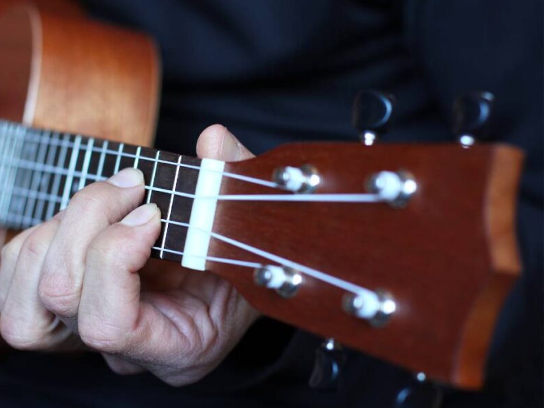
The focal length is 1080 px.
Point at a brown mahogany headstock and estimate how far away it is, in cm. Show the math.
Pixel: (385, 249)
Endpoints: (216, 215), (516, 274)
Size in the image = √((516 - 216)² + (274 - 215)²) = 306 px
Actual size ≈ 13.0 cm
Distance = focal length × actual size / size in the image = 1080 × 13.0 / 306 = 45.9 cm
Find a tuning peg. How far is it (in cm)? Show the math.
Pixel: (472, 116)
Endpoints: (463, 146), (480, 91)
Size in the image = √((480 - 463)² + (146 - 91)²) = 58 px
Actual size ≈ 2.6 cm
Distance = focal length × actual size / size in the image = 1080 × 2.6 / 58 = 48.4 cm
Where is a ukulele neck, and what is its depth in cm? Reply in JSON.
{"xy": [76, 164], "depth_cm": 62.3}
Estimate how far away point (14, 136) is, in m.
0.725
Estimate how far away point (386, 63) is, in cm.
72.9
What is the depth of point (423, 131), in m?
0.713
